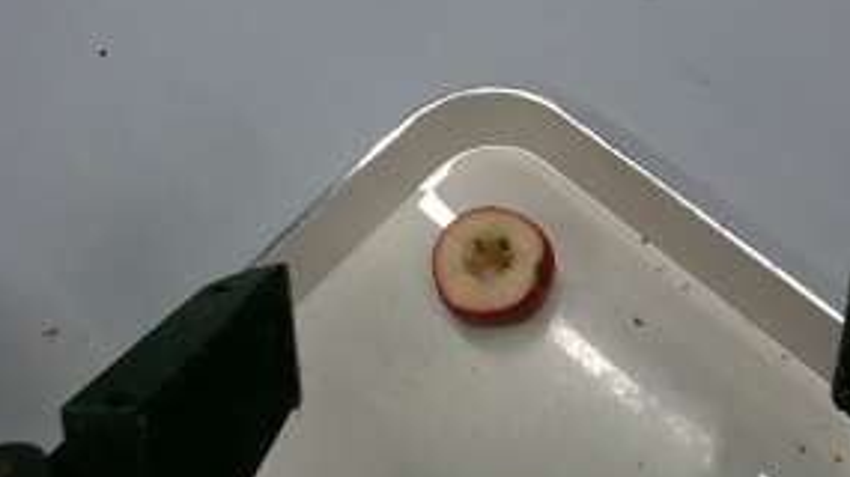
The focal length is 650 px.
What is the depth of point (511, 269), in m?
0.15
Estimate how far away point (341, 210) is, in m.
0.17
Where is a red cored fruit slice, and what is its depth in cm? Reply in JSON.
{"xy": [490, 254], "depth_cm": 15.8}
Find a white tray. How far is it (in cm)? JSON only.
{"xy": [600, 454], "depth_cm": 15.0}
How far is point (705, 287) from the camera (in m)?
0.16
